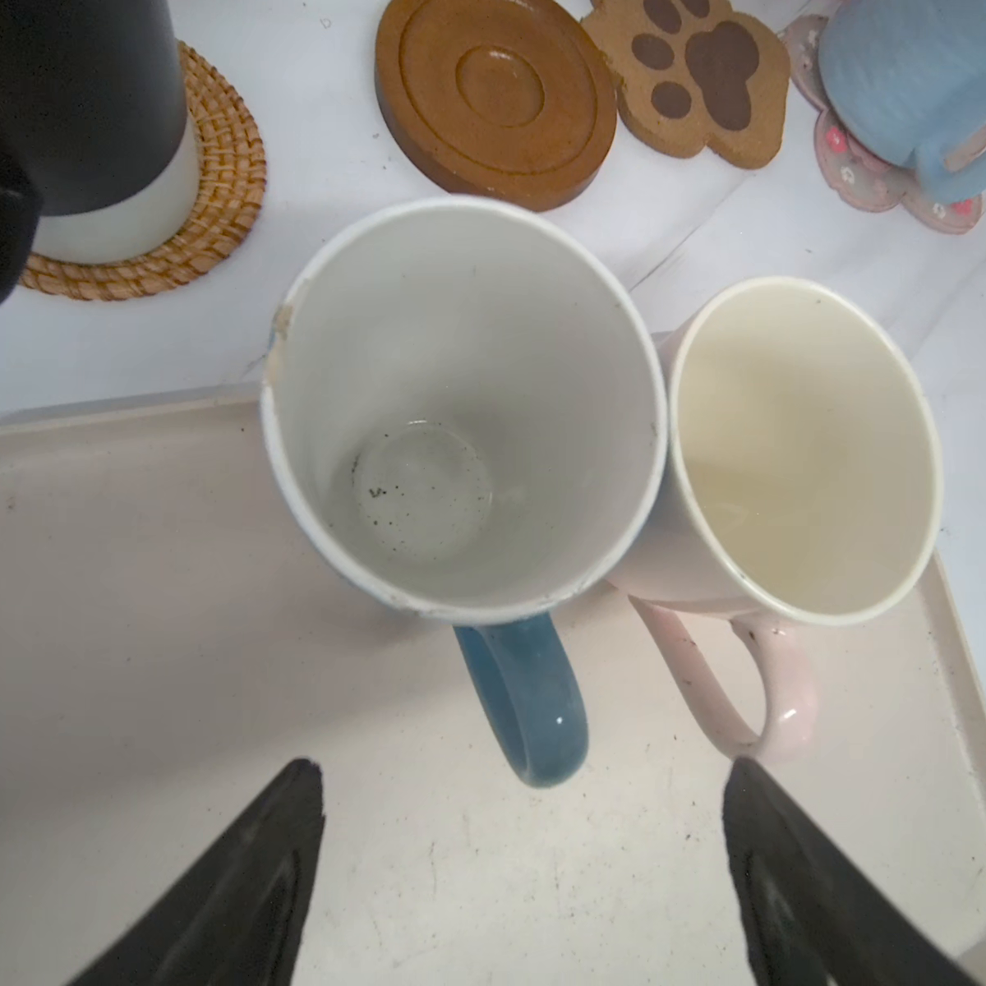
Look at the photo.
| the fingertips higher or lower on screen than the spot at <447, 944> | higher |
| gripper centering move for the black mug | left 4.2 inches, up 4.1 inches |
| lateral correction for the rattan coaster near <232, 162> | left 4.2 inches |
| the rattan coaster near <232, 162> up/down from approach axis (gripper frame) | up 3.7 inches |
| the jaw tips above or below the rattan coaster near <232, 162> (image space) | below |
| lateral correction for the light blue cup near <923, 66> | right |
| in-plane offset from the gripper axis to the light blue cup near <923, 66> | right 8.0 inches, up 5.4 inches |
